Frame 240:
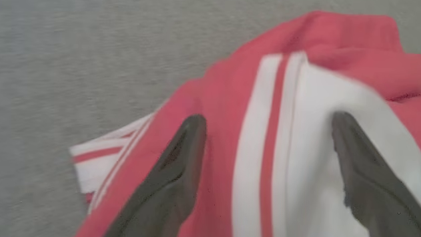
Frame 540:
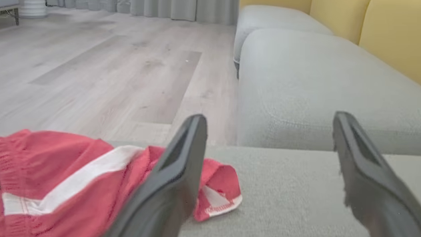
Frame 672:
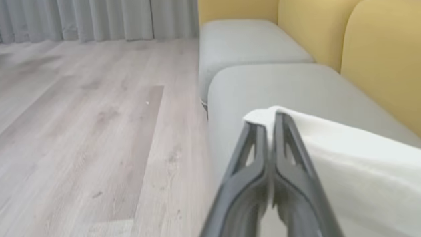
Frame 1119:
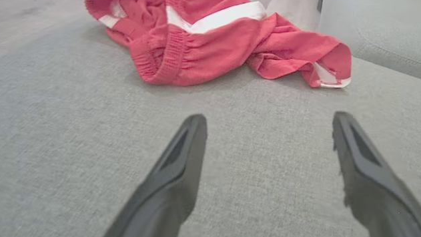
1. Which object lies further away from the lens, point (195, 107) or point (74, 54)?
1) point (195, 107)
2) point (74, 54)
2
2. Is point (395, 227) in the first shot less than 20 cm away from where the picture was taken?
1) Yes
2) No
1
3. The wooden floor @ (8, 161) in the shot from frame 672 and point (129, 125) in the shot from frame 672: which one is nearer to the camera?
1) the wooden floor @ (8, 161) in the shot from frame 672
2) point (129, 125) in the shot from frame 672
1
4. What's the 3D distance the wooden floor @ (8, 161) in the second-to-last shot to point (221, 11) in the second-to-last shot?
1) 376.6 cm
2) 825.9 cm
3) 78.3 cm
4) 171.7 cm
4
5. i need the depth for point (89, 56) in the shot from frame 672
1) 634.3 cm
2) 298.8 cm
2
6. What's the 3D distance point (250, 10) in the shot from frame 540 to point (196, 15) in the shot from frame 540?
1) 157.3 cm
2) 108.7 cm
1
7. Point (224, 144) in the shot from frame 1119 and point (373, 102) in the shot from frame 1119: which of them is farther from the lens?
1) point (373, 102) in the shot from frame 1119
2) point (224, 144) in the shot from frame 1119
1
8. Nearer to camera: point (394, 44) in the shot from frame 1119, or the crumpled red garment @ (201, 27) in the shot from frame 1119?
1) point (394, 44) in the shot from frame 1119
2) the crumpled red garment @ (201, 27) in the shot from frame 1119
2
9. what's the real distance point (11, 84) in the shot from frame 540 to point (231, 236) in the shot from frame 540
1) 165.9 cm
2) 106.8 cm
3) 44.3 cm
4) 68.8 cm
1
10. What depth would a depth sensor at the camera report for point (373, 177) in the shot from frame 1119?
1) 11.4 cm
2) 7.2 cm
2
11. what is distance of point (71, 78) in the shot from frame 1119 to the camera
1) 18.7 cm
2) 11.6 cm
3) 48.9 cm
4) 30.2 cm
4
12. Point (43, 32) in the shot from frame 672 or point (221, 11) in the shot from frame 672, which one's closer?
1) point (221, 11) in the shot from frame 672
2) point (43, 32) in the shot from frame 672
1
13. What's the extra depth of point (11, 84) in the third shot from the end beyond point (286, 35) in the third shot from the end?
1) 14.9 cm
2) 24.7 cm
2
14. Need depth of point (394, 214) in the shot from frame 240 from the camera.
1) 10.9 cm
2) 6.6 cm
2
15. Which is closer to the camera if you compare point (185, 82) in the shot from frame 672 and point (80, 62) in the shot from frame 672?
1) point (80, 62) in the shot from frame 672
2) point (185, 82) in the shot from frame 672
2
